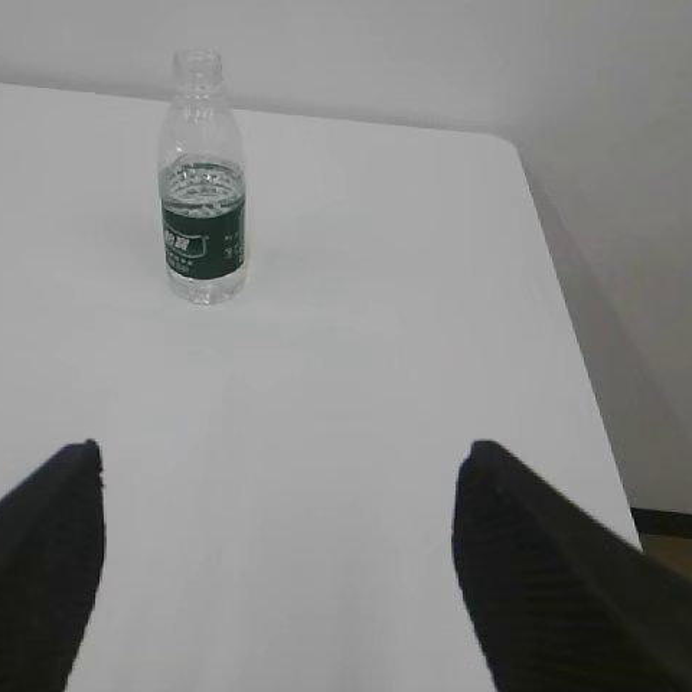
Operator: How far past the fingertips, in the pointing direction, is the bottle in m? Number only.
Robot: 0.358
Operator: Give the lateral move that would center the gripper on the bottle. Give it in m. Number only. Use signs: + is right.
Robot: -0.042
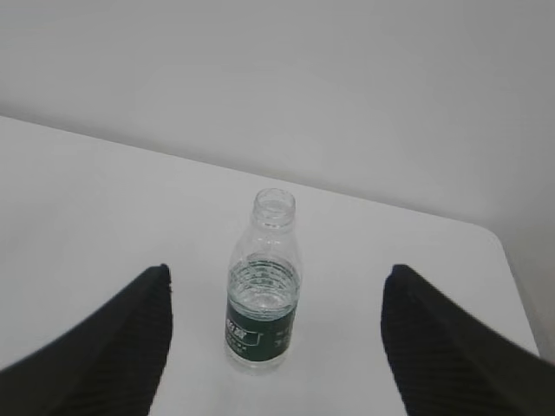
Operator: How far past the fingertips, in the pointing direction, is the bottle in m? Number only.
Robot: 0.168
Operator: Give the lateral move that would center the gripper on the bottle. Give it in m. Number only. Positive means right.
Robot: -0.005
